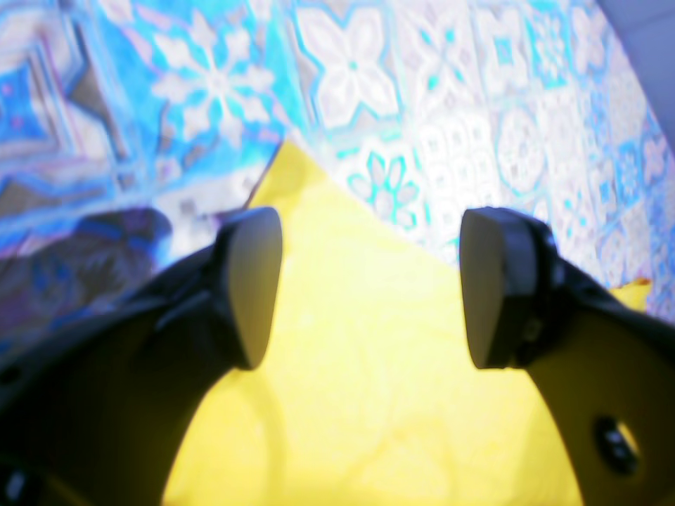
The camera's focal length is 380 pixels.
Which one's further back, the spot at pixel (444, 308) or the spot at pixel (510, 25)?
The spot at pixel (510, 25)
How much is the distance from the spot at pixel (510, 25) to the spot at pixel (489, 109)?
9.7 centimetres
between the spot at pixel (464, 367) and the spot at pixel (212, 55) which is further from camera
The spot at pixel (464, 367)
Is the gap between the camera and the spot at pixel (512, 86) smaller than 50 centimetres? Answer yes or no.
Yes
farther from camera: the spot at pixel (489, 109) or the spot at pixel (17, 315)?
The spot at pixel (489, 109)
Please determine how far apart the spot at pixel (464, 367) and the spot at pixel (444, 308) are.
5.1 centimetres
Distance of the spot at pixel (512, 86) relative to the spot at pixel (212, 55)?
26.7 centimetres
